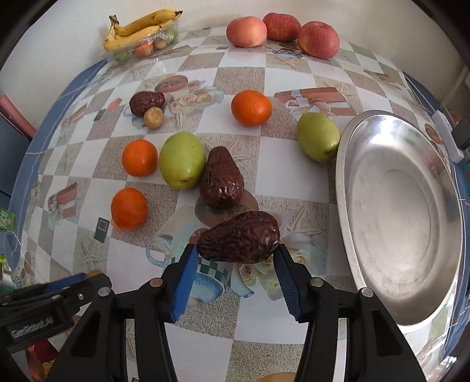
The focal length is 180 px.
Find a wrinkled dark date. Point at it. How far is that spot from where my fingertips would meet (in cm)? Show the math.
Where the fingertips would meet: pixel (235, 251), depth: about 12.9 cm
Wrinkled dark date: pixel (248, 238), depth: about 10.3 cm
Forward = object depth - fingertip depth = 10.3 - 12.9 = -2.6 cm
Right of the fingertips: about 0.7 cm
Down from the fingertips: about -1.6 cm
Distance = sqrt(forward^2 + right^2 + down^2) = sqrt((-2.6)^2 + 0.7^2 + (-1.6)^2) = 3.1 cm
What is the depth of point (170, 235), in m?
0.143
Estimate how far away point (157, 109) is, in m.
0.170
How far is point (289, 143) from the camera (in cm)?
16.1
